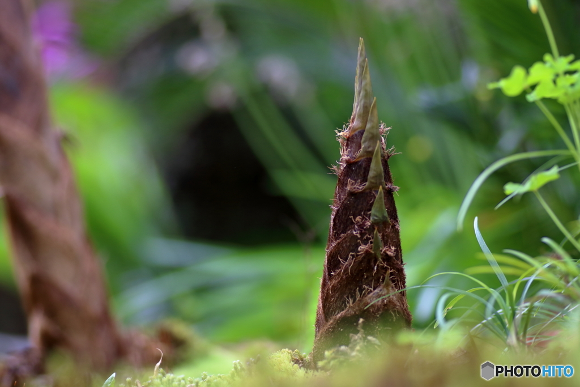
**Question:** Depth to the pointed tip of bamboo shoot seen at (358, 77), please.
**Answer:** 39.5 cm.

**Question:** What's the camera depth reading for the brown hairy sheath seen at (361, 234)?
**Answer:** 39.5 cm.

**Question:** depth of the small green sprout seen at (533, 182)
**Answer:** 39.8 cm.

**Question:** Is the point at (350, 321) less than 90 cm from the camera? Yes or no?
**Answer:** Yes.

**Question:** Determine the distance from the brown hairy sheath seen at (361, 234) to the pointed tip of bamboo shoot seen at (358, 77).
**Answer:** 9.9 cm.

